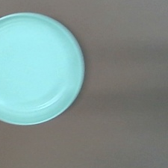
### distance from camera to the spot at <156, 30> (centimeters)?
~51.9 cm.

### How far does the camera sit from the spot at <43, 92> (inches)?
~20.5 in.

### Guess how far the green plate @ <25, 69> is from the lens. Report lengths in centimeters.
~50.1 cm.

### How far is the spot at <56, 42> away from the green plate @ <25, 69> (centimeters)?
~7.1 cm.

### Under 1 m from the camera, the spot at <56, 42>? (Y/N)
Y.

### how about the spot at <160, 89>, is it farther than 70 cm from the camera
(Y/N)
N.

